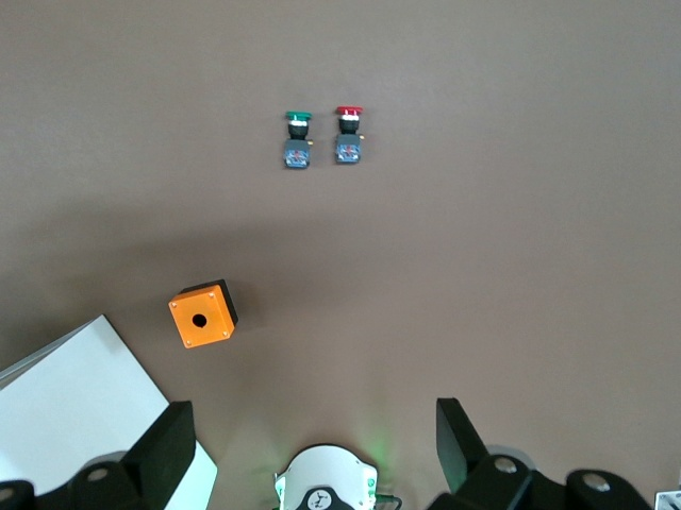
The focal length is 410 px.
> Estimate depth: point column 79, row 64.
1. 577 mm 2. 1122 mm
1. 577 mm
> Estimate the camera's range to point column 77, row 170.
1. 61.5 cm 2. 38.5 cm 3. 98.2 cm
1. 61.5 cm
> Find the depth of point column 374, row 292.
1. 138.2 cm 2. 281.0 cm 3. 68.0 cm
3. 68.0 cm
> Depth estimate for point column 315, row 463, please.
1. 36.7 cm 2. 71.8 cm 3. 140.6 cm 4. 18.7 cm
2. 71.8 cm
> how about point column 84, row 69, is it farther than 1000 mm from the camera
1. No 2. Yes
1. No
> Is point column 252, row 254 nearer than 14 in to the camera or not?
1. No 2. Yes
1. No
